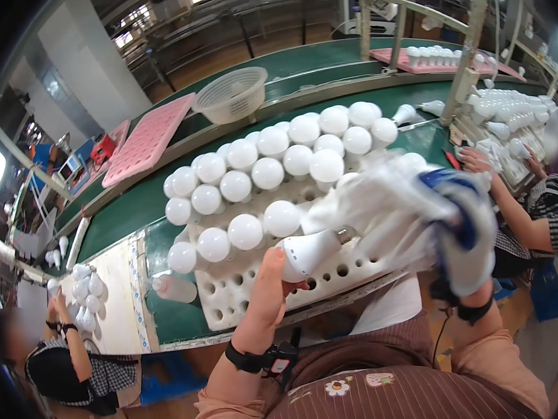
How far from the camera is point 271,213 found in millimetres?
379

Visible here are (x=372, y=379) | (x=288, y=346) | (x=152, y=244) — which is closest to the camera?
(x=372, y=379)

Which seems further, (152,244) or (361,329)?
(152,244)

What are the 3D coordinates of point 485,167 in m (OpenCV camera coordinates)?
(0.645, -0.142, 0.426)

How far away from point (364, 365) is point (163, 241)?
0.624 m

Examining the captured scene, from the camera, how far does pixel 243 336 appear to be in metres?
0.263

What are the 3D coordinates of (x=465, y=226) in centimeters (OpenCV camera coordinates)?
(16.8, 1.4, 13.9)

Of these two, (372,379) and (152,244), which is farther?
(152,244)

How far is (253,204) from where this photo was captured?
491mm

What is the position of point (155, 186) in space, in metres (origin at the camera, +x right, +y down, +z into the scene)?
(-0.495, -0.095, 0.753)

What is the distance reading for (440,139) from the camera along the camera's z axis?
56.9 cm

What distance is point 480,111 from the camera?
44.3 centimetres

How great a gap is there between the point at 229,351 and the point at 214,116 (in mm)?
662

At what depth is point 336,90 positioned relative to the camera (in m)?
0.705

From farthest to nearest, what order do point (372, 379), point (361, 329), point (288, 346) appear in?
point (361, 329)
point (288, 346)
point (372, 379)

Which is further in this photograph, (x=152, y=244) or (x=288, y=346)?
(x=152, y=244)

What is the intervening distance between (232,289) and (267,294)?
18.4 cm

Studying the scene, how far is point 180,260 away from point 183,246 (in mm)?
30

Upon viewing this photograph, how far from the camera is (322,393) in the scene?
0.199m

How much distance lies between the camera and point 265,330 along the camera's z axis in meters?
0.267

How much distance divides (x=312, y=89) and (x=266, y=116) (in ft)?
0.646

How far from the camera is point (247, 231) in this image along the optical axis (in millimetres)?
377

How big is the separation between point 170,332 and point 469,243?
0.653m
